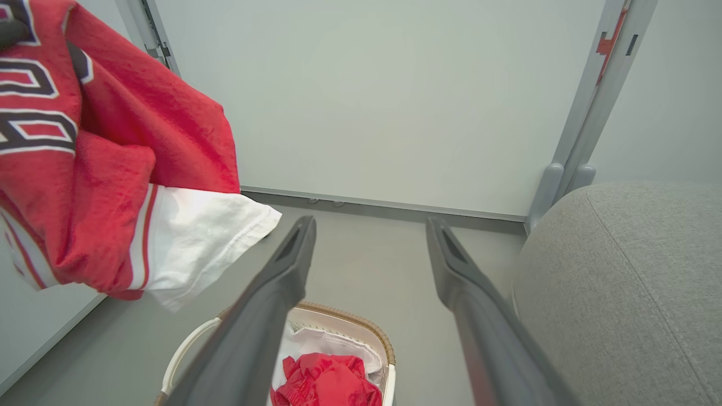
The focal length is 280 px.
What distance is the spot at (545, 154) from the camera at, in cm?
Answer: 61.8 centimetres
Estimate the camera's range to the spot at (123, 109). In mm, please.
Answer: 179 millimetres
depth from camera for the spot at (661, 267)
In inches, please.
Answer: 10.0 inches
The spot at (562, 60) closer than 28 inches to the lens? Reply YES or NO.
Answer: YES
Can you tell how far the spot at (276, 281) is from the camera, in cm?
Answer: 8.0 centimetres
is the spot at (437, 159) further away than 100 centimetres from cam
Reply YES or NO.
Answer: NO
